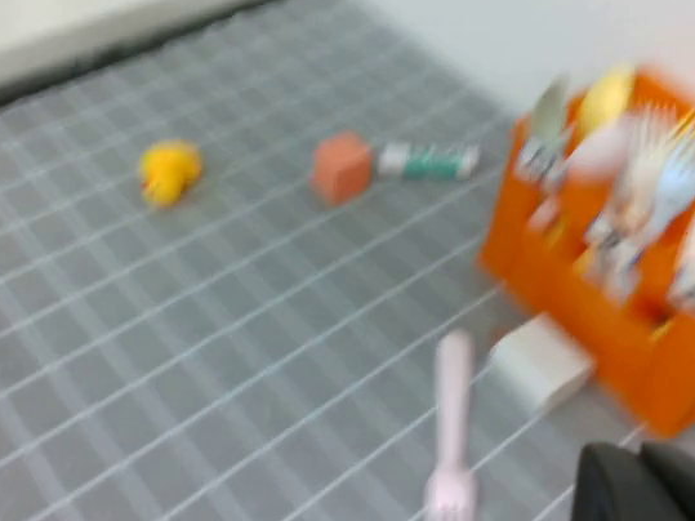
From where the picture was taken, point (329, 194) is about 26.3 in away.
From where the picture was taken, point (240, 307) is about 23.2 in away.
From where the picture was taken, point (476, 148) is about 28.2 in away.
